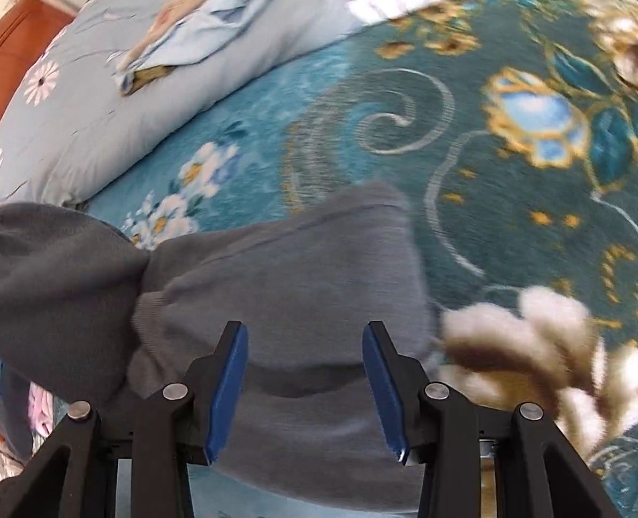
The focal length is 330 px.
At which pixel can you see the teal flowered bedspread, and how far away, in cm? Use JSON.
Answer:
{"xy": [545, 209], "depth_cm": 15.5}

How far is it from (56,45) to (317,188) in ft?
3.721

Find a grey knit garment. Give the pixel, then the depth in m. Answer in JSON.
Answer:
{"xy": [304, 284], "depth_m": 0.169}

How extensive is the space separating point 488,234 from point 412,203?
0.053 meters

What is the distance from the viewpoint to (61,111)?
58.3 centimetres

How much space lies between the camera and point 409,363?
9.2 centimetres

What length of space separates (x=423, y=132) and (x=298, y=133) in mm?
112

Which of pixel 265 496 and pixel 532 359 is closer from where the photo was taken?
pixel 532 359

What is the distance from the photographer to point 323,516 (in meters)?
0.168

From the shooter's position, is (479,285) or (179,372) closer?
(479,285)

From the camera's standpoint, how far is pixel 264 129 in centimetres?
29.7

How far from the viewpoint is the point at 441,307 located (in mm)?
176

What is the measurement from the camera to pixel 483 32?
0.651 ft

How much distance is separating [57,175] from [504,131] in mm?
683

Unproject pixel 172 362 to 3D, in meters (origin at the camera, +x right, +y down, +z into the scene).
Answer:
(-0.104, 0.075, 0.212)

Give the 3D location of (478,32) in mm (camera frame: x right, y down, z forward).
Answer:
(136, -185, 201)

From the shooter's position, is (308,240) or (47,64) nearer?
(308,240)

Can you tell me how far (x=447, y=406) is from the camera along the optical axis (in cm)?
7.2

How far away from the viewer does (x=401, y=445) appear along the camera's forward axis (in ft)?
0.222
